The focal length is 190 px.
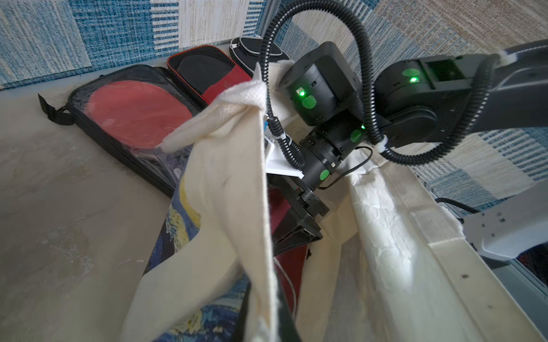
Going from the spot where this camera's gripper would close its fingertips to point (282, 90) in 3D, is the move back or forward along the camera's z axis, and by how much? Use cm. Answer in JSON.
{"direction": "forward", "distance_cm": 8.5}

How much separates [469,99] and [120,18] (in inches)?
21.83

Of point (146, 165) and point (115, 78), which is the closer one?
point (146, 165)

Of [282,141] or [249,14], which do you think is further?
[249,14]

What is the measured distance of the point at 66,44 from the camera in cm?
34.6

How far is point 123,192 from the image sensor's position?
11.60 inches

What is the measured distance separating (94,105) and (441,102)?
46.1 centimetres

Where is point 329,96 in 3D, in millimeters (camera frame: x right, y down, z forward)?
(60, -61, 178)

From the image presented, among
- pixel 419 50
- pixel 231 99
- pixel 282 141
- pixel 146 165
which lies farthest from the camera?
pixel 419 50

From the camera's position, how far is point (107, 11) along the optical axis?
0.36m

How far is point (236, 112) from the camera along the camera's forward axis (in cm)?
9.5

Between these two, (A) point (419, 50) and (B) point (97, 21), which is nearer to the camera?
(B) point (97, 21)

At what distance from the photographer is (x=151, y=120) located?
1.119 ft

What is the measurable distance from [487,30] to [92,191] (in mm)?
813

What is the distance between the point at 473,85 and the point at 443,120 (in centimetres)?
3.0

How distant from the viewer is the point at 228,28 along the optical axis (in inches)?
23.52

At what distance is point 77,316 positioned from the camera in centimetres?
21.6

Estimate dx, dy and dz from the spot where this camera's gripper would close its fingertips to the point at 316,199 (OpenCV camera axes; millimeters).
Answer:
(52, -19, 98)

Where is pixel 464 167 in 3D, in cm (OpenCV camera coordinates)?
(58.3, 0.3, 55.8)

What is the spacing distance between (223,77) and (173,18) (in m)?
0.17

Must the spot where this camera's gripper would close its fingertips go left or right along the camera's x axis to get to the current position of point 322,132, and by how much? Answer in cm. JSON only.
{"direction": "right", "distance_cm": 6.1}

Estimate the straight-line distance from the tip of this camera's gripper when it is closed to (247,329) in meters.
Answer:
0.04

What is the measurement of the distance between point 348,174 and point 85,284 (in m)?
0.34

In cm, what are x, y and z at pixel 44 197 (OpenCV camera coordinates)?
(-29.7, 4.0, 25.7)

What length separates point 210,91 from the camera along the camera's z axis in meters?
0.42

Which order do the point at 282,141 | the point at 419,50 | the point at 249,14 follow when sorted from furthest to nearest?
the point at 249,14 → the point at 419,50 → the point at 282,141

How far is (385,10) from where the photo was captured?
498mm
